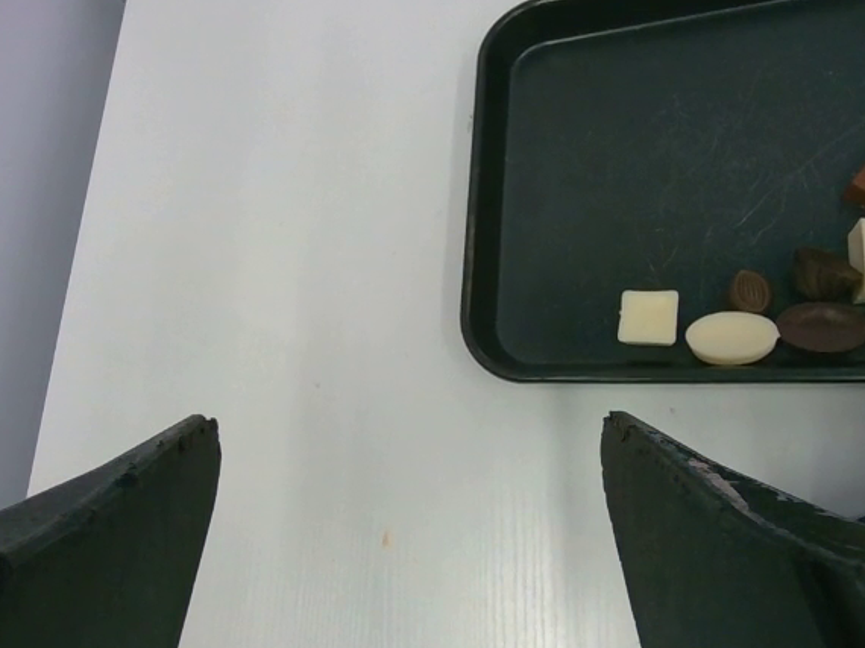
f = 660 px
Within the frame, could more equal-width items be lined up side by side to the right of the chocolate at (820, 327) than to its left?
No
To push the black tray at (689, 103) off the farther of the photo's left and right edges, which side of it do I poke, right or left?
Right
